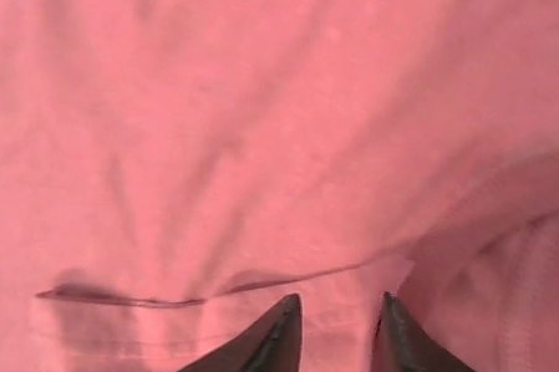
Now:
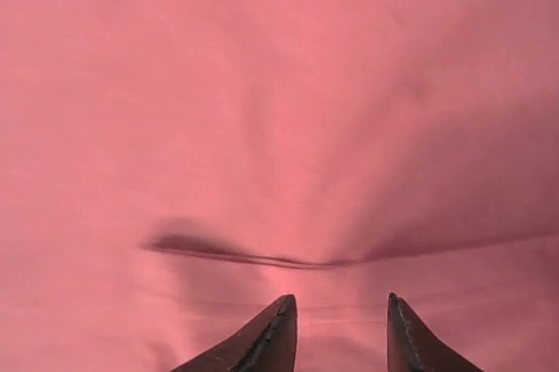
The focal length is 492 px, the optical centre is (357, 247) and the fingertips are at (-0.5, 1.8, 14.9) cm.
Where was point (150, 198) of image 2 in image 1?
[47, 254]
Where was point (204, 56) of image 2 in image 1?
[74, 134]
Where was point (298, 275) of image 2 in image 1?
[163, 314]
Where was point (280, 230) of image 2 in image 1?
[146, 275]
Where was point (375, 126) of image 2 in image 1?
[204, 180]
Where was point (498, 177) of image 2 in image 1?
[308, 217]
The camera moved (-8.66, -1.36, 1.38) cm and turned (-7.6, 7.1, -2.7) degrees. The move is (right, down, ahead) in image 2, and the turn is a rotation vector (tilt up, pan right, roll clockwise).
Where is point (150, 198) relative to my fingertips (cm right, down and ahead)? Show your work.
Match in image 1: (47, 254)
Lens distortion: small
Corrected for the turn = (47, 254) rotated by (7.6, -7.1, 2.7) degrees = (-48, 168)
Parallax in x = -48 - 150 = -198 px
Pixels from centre = -48 - 357 = -405 px
Depth = (focal length × move right - pixels from centre × move ahead) / parallax = (492 × (-8.66) - (-405) × 1.38) / (-198) = (-4260.72 - (-558.9)) / (-198) = -3701.82 / (-198) = 18.7 cm
Right of the camera = (x - centre x) × depth / focal length = (150 - 357) × 18.7 / 492 = -7.9 cm
Down from the camera = (y - centre y) × depth / focal length = (198 - 247) × 18.7 / 492 = -1.9 cm
From the fingertips = (right, down, depth) - fingertips = (-7.9, -1.9, 18.7) - (-0.5, 1.8, 14.9) = (-7.4, -3.7, 3.8) cm
Between the fingers? no
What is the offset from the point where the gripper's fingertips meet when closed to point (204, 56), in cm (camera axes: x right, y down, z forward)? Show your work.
Match in image 1: (74, 134)
Lens distortion: small
Corrected for the turn = (74, 134) rotated by (7.6, -7.1, 2.7) degrees = (-21, 32)
Parallax in x = -21 - 204 = -225 px
Pixels from centre = -21 - 357 = -378 px
Depth = (focal length × move right - pixels from centre × move ahead) / parallax = (492 × (-8.66) - (-378) × 1.38) / (-225) = (-4260.72 - (-521.64)) / (-225) = -3739.08 / (-225) = 16.6 cm
Right of the camera = (x - centre x) × depth / focal length = (204 - 357) × 16.6 / 492 = -5.2 cm
Down from the camera = (y - centre y) × depth / focal length = (56 - 247) × 16.6 / 492 = -6.4 cm
From the fingertips = (right, down, depth) - fingertips = (-5.2, -6.4, 16.6) - (-0.5, 1.8, 14.9) = (-4.7, -8.2, 1.7) cm
Between the fingers? no
